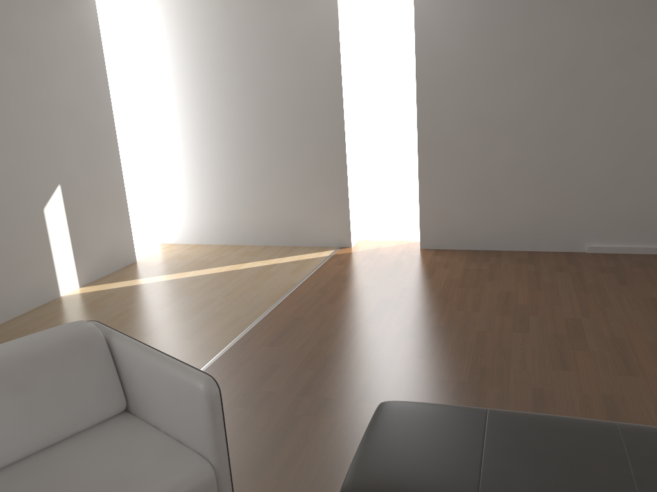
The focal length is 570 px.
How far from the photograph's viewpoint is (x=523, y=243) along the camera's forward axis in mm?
5272

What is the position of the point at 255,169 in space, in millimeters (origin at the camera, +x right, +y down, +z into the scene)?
(-765, -799, 5929)

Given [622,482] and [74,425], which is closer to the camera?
[622,482]

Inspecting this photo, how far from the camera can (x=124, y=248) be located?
5.67m

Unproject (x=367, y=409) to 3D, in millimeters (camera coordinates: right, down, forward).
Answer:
(195, 808, 2816)

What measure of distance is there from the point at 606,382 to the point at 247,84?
427 centimetres

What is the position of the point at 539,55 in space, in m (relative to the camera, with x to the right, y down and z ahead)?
(1.79, -1.62, 4.82)

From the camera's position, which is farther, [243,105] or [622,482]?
[243,105]

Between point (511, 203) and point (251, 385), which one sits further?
point (511, 203)

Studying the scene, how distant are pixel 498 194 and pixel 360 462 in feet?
12.6

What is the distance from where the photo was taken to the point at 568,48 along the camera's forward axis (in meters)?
4.74

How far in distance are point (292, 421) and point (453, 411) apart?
93 cm

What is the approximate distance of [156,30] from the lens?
586 cm

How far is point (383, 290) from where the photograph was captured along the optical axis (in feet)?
14.7

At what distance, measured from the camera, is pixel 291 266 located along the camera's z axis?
5310mm

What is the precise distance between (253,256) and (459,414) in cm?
387

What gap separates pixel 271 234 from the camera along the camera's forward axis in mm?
6071

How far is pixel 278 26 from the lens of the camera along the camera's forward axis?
5.45m

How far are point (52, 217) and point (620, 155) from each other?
4827mm

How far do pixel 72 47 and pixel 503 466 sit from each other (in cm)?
486

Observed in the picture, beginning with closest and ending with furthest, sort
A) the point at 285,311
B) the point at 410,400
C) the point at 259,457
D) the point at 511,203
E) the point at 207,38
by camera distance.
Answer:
the point at 259,457, the point at 410,400, the point at 285,311, the point at 511,203, the point at 207,38

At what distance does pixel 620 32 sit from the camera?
4.60m

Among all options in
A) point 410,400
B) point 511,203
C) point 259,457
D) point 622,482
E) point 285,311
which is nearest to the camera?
point 622,482
